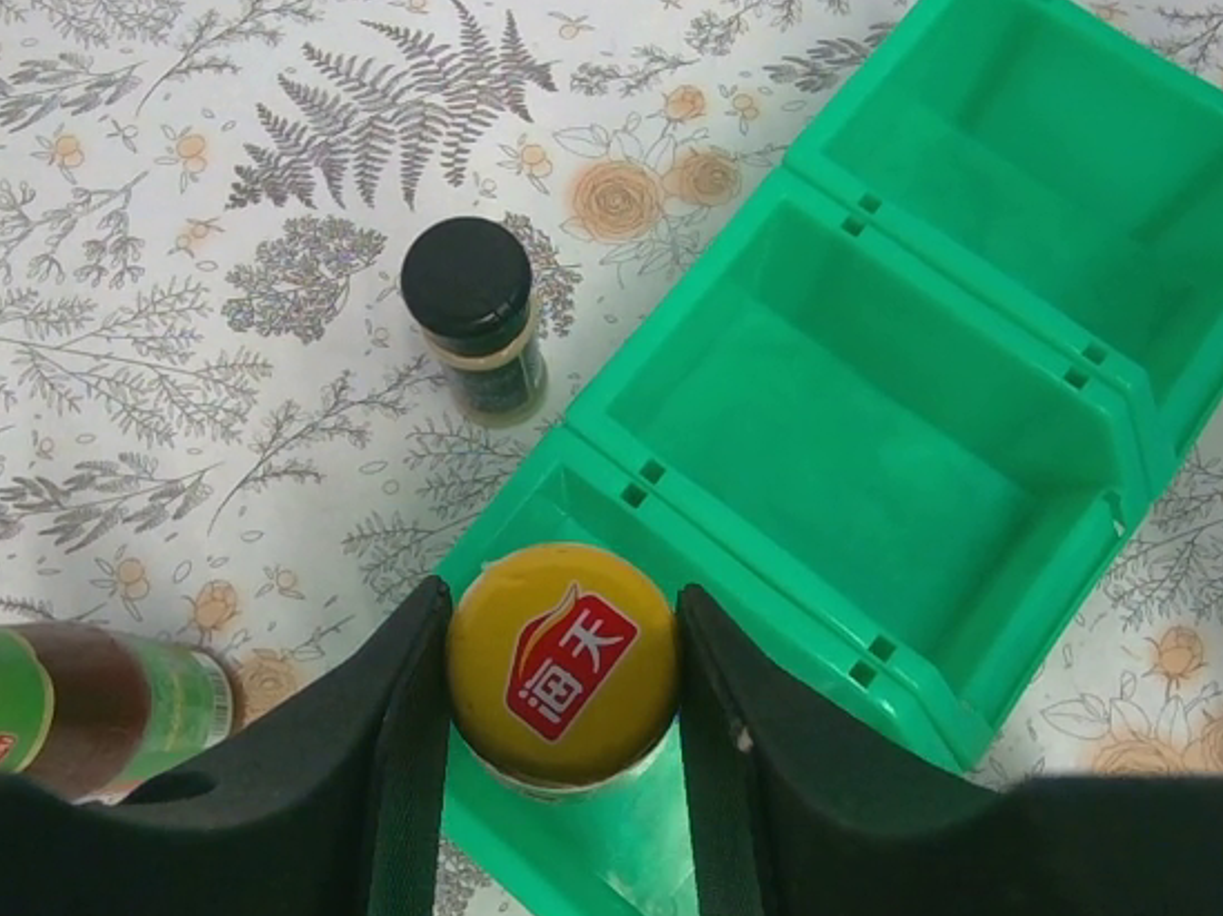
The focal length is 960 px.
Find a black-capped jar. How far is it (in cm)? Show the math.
Position in the image: (471, 301)
Edges: (431, 347), (531, 293)
Apparent span = √((531 − 431)² + (347 − 293)²) = 114 px
Real span ≈ 3.7 cm
Distance = focal length × real span ÷ apparent span = 960 × 3.7 ÷ 114 = 31.2 cm
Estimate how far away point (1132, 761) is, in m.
0.356
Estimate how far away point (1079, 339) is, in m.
0.312
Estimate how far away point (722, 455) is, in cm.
38.7
